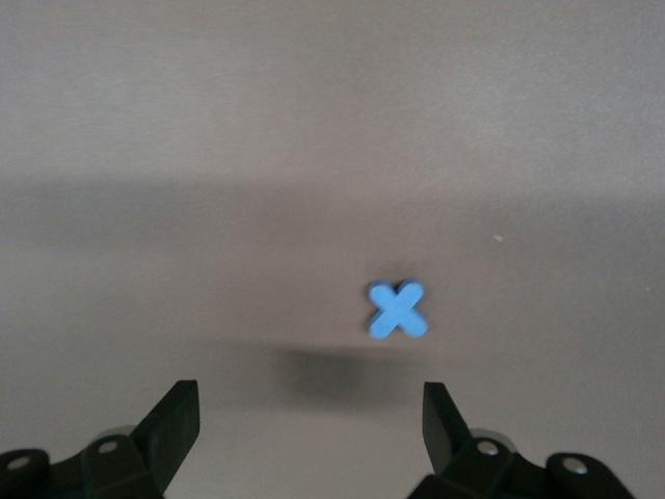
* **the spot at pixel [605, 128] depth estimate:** 0.160m
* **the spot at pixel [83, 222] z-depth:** 0.179m
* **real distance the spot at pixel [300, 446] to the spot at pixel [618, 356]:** 0.154m
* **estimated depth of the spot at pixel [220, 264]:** 0.180m
